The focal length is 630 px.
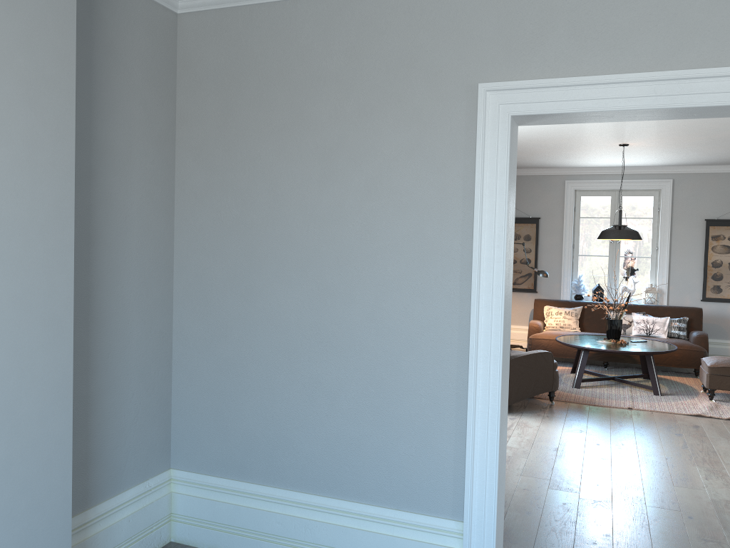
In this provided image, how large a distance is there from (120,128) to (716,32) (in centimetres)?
245

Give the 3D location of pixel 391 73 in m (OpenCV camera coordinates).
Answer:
(0.11, -0.86, 2.77)

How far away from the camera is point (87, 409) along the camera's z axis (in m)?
2.70

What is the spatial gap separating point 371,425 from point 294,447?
0.41 metres

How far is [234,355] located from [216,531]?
873 millimetres

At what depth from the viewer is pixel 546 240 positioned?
951 cm

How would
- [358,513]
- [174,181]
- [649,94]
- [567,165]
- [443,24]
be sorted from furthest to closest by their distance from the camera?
1. [567,165]
2. [174,181]
3. [358,513]
4. [443,24]
5. [649,94]

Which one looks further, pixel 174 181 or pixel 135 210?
pixel 174 181

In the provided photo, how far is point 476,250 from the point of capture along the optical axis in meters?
2.61

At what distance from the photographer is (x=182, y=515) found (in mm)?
3185

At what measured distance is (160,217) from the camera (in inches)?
122

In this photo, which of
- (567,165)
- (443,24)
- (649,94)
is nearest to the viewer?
(649,94)

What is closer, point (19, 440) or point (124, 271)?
point (19, 440)

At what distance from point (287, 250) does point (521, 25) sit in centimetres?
141

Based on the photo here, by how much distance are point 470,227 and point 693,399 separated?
17.0 feet

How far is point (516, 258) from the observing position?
9.64m

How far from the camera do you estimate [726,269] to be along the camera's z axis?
28.3 feet

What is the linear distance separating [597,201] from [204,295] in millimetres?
7527

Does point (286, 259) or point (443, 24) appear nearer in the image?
point (443, 24)

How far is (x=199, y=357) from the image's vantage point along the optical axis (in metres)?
3.16

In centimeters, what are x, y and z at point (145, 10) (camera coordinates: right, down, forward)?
(-102, -121, 294)

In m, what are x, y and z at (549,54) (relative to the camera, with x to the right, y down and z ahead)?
(0.74, -0.86, 2.53)

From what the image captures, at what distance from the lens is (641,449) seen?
4.89m
